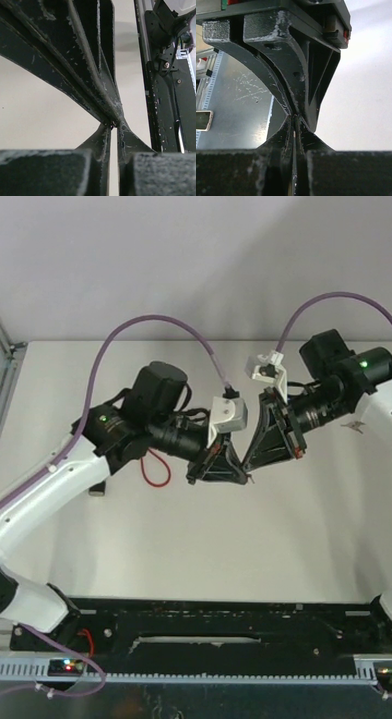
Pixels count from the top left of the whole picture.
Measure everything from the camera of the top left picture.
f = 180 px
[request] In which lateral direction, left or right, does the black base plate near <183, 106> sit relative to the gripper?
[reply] Right
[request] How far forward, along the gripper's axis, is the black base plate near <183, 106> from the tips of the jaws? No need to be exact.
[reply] 0.19 metres
